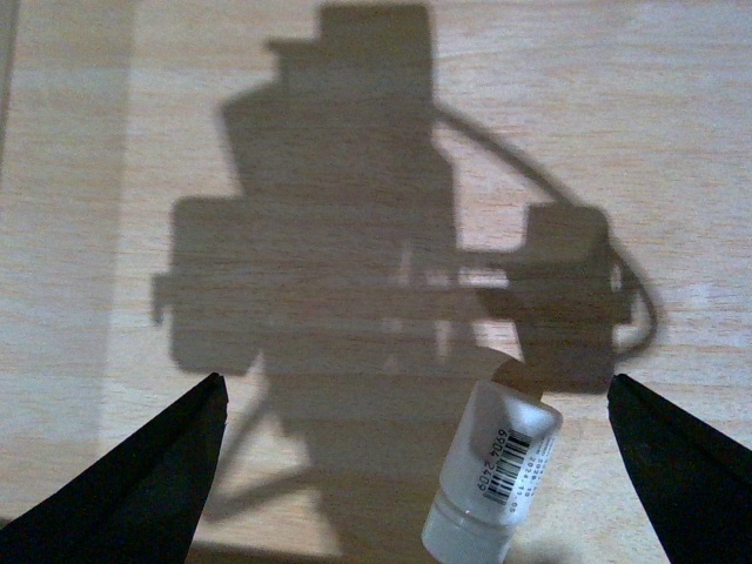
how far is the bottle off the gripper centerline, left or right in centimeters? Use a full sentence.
The side offset from the fingertips to the bottle works out to 2.2cm to the right.

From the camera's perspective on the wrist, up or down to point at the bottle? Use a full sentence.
In the wrist camera frame, the gripper points at the bottle by going down.

